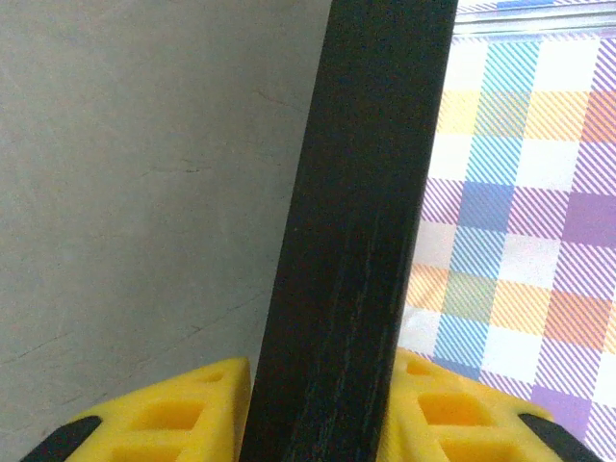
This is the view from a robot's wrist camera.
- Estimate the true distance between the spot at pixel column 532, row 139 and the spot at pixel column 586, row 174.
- They're about 4.3 in apart.
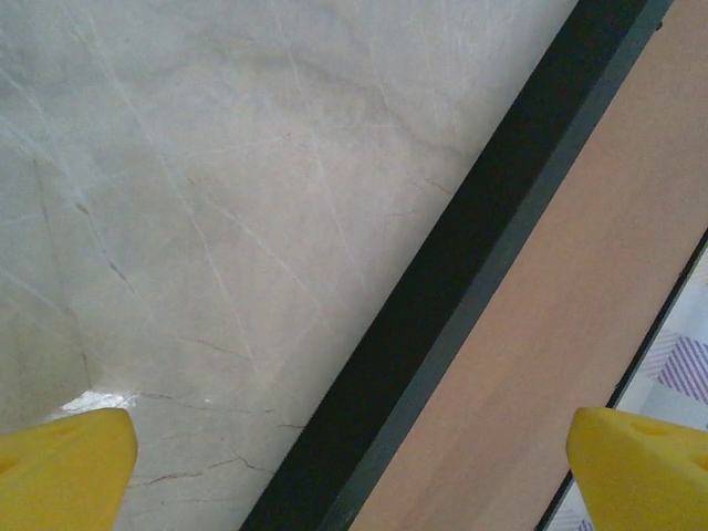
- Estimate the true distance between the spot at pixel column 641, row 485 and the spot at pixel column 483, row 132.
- They're about 5.0 in apart.
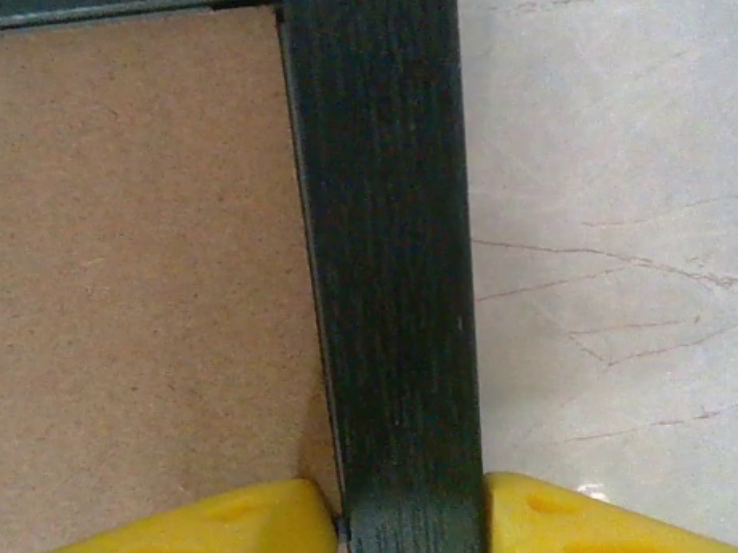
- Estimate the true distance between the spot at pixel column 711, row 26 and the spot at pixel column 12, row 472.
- They're about 4.9 in apart.
